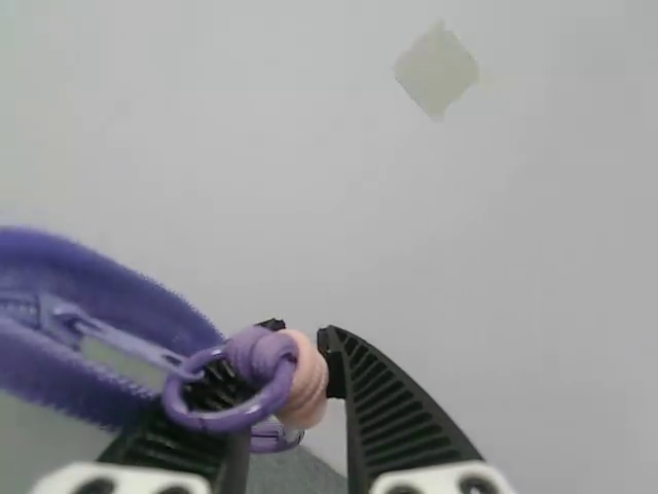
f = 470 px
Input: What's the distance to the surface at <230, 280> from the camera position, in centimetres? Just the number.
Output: 41.9
